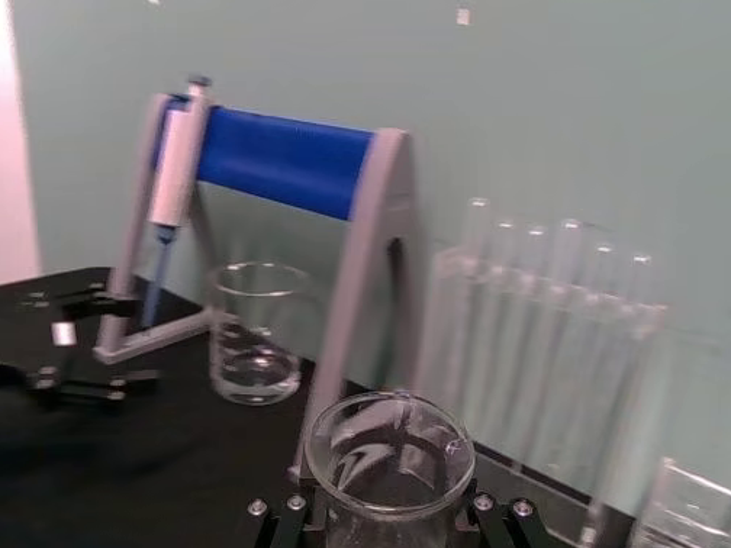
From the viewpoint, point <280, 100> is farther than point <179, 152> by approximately 8 cm.
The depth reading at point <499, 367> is 49 cm.
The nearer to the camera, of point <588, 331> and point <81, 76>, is point <588, 331>.
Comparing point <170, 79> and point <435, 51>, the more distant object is point <170, 79>.
